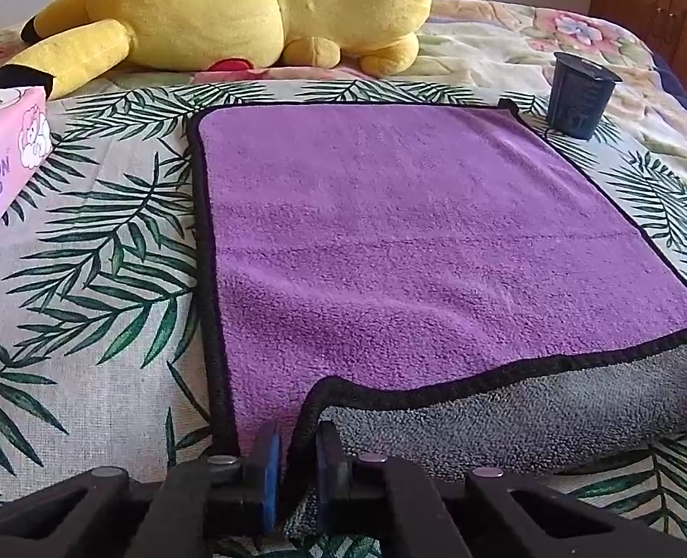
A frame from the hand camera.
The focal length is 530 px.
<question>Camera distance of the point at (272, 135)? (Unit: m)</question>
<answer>0.351 meters</answer>
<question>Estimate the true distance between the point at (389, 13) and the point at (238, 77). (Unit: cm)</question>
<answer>18.6 centimeters</answer>
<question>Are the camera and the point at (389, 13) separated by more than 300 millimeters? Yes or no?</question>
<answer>yes</answer>
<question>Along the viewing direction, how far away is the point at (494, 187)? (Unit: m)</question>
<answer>0.332 meters</answer>
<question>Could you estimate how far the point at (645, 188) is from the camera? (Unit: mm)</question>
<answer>393 millimeters</answer>
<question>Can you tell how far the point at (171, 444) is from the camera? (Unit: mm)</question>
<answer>171 millimeters</answer>
